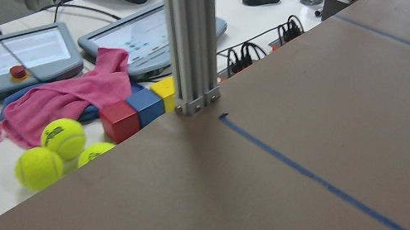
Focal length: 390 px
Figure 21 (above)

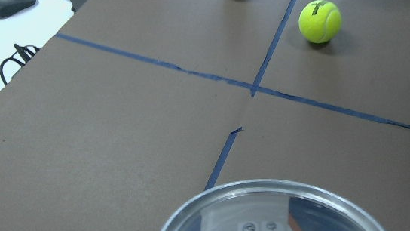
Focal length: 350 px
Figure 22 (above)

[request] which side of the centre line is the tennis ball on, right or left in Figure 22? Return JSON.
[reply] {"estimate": "right"}
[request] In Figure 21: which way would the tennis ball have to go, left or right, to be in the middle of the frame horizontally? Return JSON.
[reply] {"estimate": "right"}
